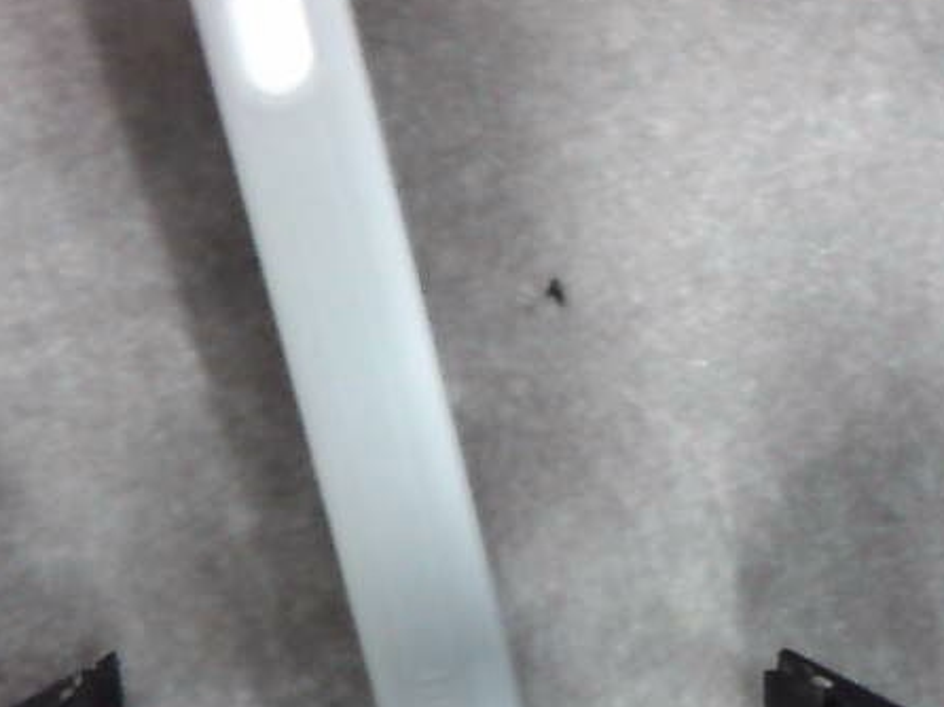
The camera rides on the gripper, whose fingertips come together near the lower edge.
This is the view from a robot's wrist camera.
relative position of the cup brush wrt fingertips in gripper coords
In centimetres, please.
Answer: 1.0 cm left; 3.1 cm up; 0.1 cm forward
